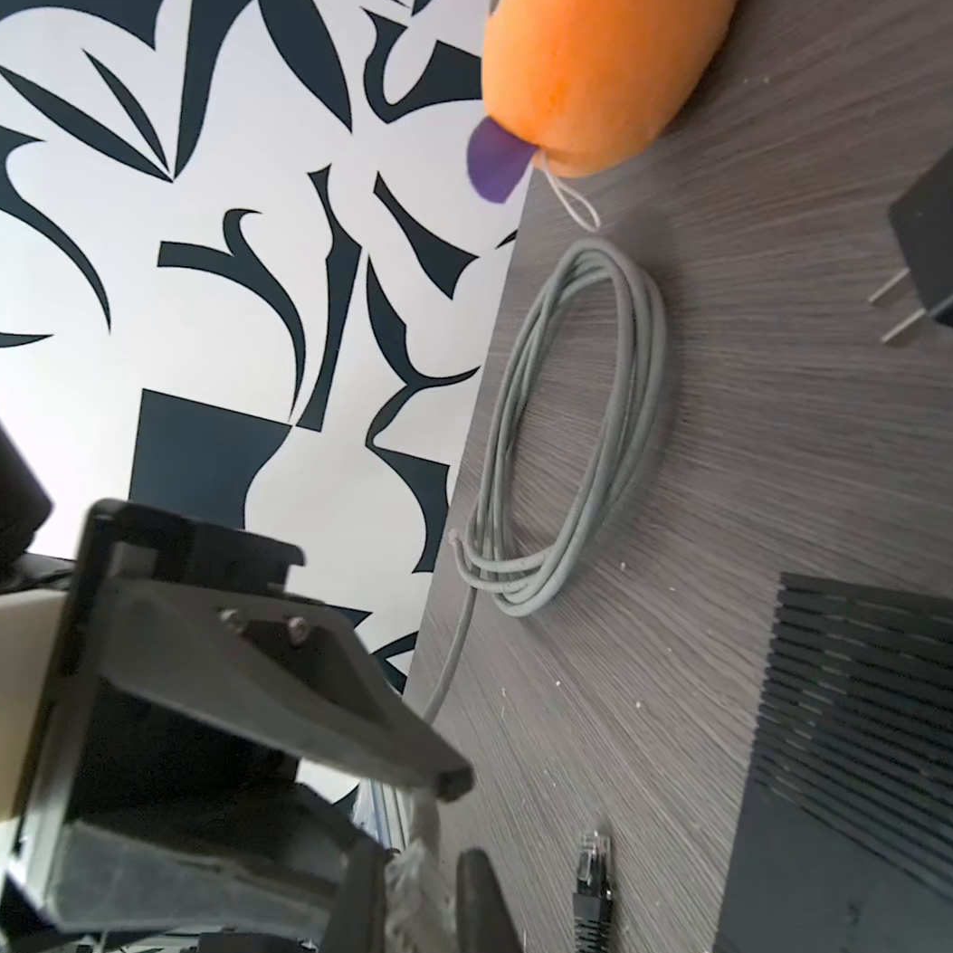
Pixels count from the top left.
Question: Please tell me the depth of the plug located at (417, 907) as seen from the camera. [m] No need to be exact. Answer in JSON.
Answer: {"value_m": 0.08}

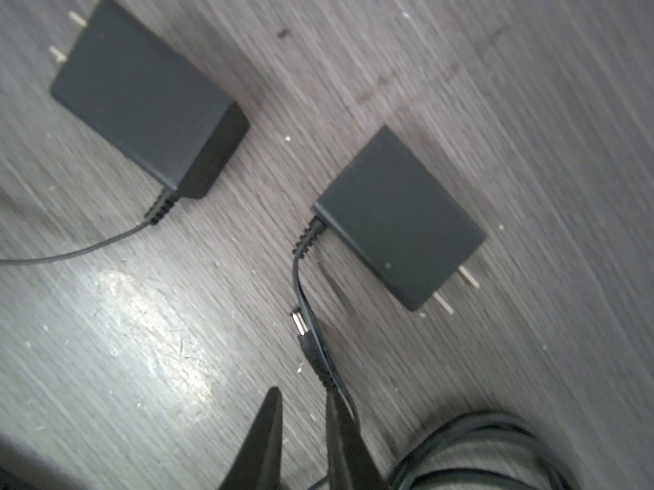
Question: Please tell me the depth of the plug located at (299, 325) as seen from the camera. [m] No need to be exact. Answer in JSON.
Answer: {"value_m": 0.12}

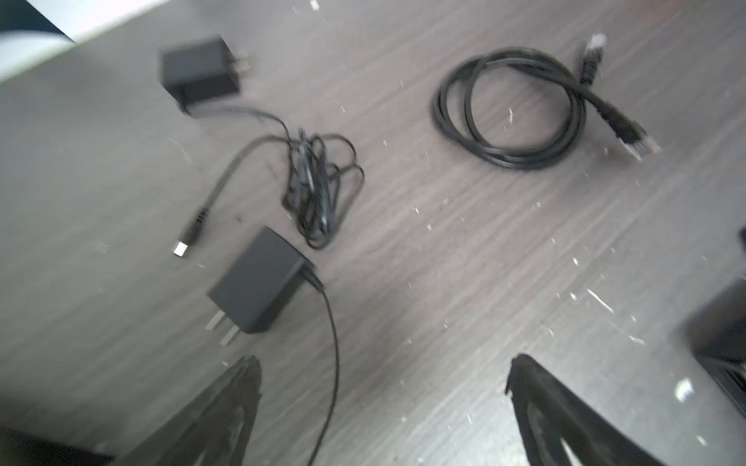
Question: Please tell me the depth of the black power adapter located at (258, 282) as seen from the camera. [m] No need to be exact. Answer in JSON.
Answer: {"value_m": 0.15}

